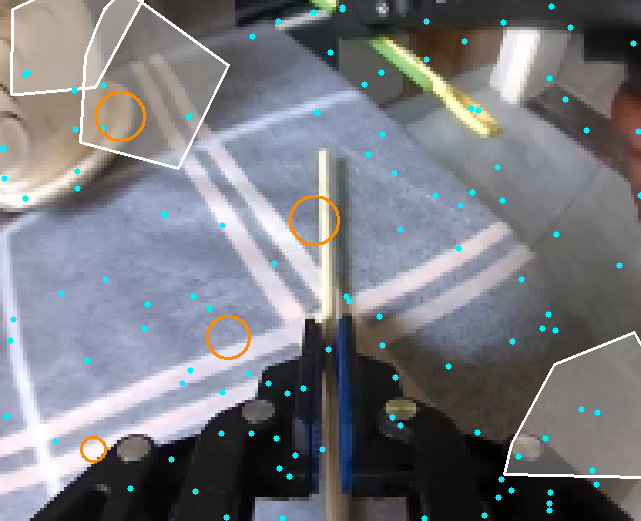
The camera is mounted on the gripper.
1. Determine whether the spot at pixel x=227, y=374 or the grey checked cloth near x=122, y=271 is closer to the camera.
spot at pixel x=227, y=374
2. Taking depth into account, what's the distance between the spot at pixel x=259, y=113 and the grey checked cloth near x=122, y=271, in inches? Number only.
4.4
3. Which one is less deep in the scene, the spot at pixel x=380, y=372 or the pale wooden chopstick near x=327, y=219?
spot at pixel x=380, y=372
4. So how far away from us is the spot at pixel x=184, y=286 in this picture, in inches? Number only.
5.9
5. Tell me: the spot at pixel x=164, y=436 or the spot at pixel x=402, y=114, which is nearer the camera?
spot at pixel x=164, y=436
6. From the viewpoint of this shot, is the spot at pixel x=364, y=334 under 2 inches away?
No.
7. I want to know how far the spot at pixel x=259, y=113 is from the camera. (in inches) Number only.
8.2
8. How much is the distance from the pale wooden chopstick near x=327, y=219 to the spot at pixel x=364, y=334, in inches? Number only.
2.0
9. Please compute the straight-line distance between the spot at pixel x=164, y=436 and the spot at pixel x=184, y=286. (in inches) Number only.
2.3
